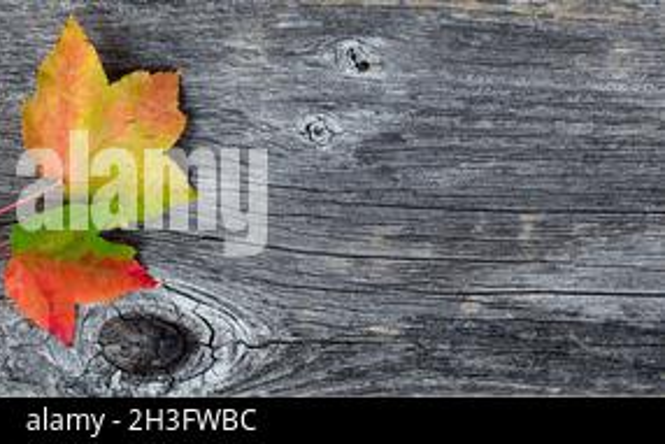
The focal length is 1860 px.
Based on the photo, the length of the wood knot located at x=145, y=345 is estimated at 2.7 cm.
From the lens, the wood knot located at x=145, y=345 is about 50.7 cm away.
